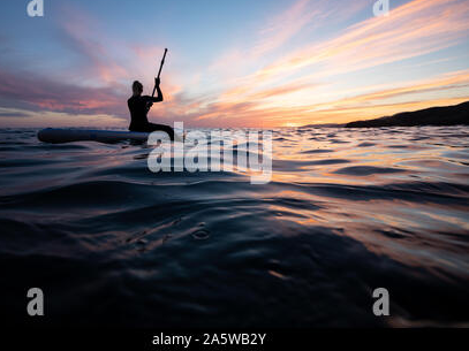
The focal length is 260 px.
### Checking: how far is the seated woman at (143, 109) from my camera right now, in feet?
Approximately 15.1 ft

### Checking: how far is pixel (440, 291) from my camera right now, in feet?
Approximately 3.6 ft

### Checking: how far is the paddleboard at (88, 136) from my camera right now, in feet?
Approximately 13.3 ft

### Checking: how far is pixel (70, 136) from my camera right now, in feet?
Approximately 13.1 ft

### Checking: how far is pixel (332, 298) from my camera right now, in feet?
Approximately 3.5 ft

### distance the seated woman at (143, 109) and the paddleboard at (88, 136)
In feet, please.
Approximately 3.5 ft

